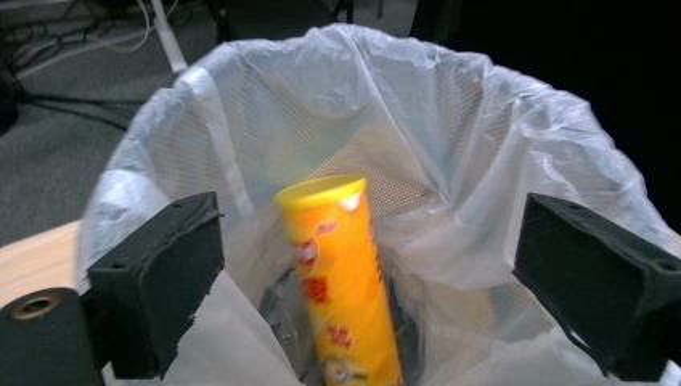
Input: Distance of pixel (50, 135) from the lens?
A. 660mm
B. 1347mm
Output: B
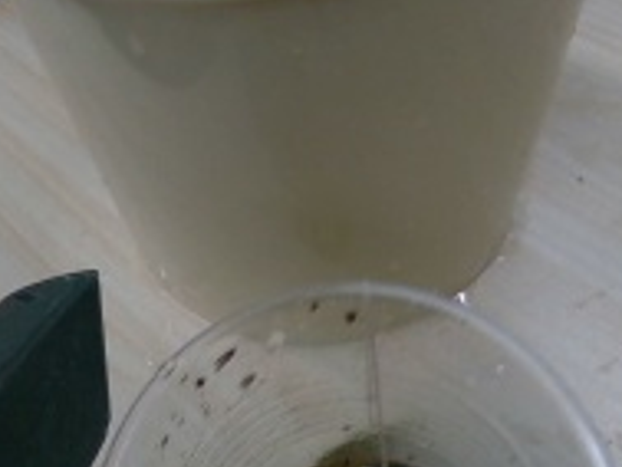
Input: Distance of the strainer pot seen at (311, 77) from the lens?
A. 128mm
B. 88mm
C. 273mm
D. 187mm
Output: A
